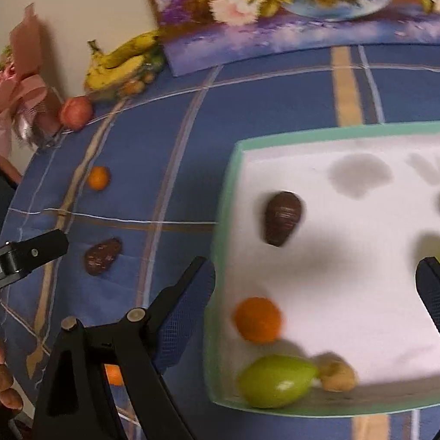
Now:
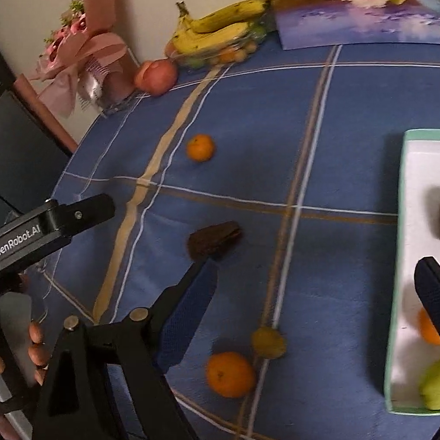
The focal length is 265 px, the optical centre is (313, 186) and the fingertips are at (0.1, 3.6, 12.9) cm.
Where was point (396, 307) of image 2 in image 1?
[211, 307]
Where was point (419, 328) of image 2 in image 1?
[237, 327]
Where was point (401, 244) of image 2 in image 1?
[218, 250]
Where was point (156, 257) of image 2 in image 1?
[67, 274]
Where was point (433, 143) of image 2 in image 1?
[269, 149]
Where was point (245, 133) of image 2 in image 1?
[131, 161]
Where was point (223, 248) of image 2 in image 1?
[108, 262]
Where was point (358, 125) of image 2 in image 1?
[214, 142]
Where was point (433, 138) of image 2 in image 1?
[269, 144]
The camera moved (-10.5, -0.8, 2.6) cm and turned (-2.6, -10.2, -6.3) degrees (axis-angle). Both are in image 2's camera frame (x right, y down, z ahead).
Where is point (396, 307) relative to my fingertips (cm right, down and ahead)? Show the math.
Match in image 1: (211, 307)
Lens distortion: too large to triangulate
Depth: about 15.6 cm
Right of the camera: about 5.5 cm
Down from the camera: about 8.0 cm
From the fingertips = (right, down, depth) - fingertips = (5.5, 8.0, 15.6) - (0.1, 3.6, 12.9) = (5.4, 4.4, 2.7) cm
If I closed now, would that point be between the fingertips? no
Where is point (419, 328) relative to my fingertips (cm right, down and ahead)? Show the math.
Match in image 1: (237, 327)
Lens distortion: too large to triangulate
Depth: about 15.1 cm
Right of the camera: about 7.2 cm
Down from the camera: about 9.7 cm
From the fingertips = (right, down, depth) - fingertips = (7.2, 9.7, 15.1) - (0.1, 3.6, 12.9) = (7.1, 6.1, 2.2) cm
If I closed now, would that point be between the fingertips? no
